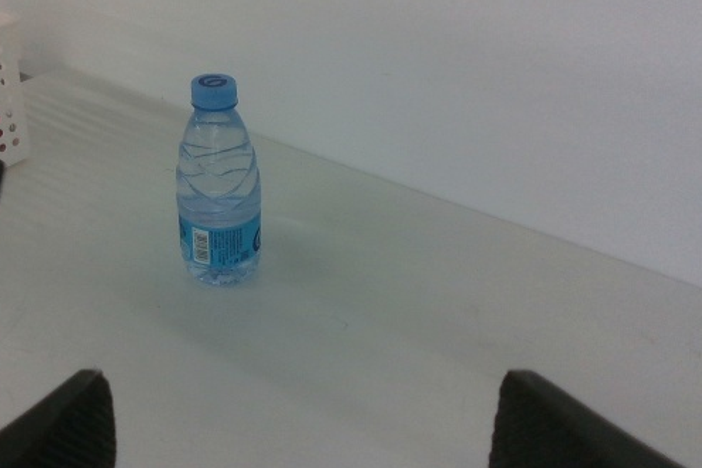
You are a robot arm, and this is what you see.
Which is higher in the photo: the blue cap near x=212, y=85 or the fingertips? the blue cap near x=212, y=85
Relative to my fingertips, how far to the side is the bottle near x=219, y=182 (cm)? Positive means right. -4.7
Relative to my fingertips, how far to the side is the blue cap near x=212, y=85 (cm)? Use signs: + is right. -4.9
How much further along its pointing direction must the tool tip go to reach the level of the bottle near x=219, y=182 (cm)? 34.3
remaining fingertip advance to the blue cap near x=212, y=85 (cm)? 33.9
